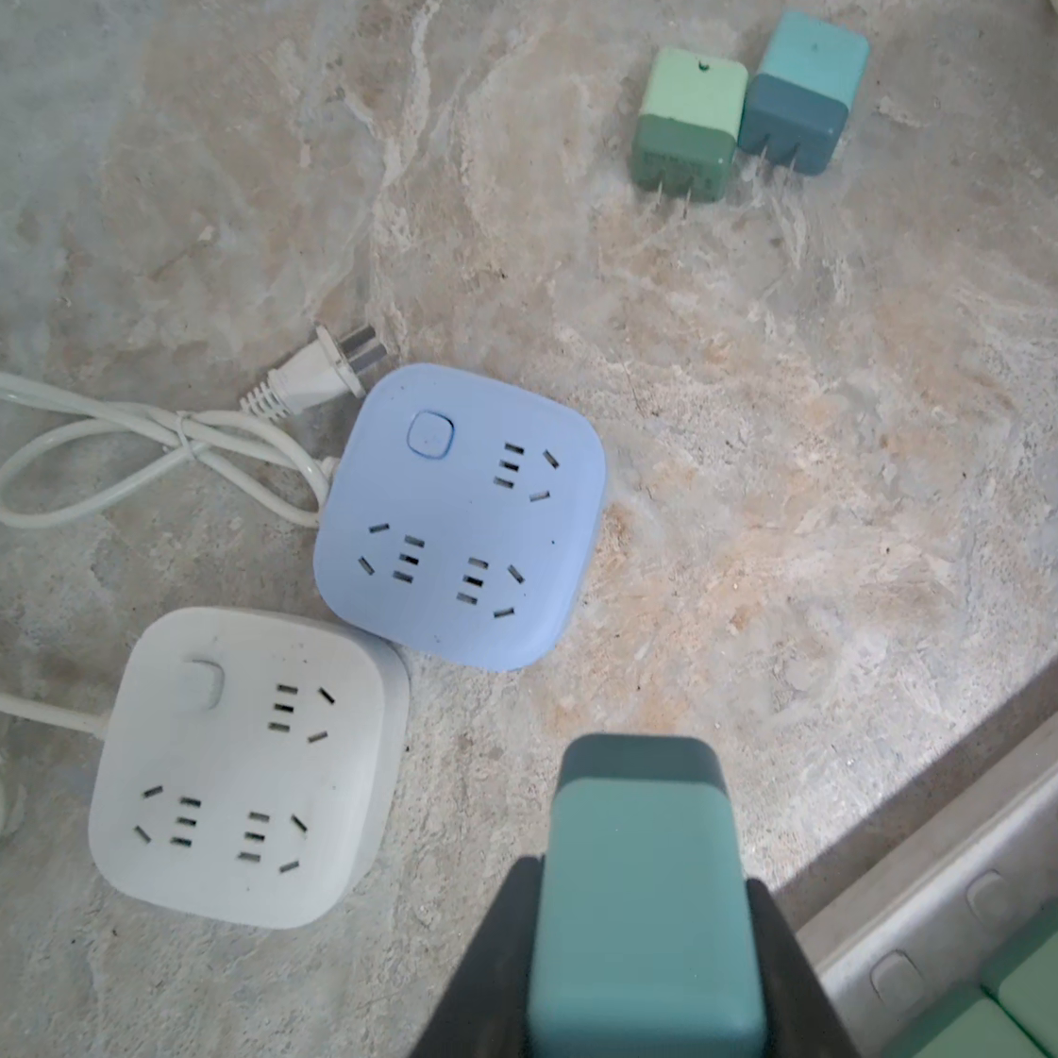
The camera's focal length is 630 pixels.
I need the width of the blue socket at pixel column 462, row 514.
0.099 metres

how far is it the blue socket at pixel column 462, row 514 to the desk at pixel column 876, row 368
0.182 metres

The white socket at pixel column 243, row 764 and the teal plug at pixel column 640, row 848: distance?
0.201 metres

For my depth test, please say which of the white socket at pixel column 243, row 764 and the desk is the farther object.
the desk

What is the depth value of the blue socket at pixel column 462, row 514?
0.235 metres

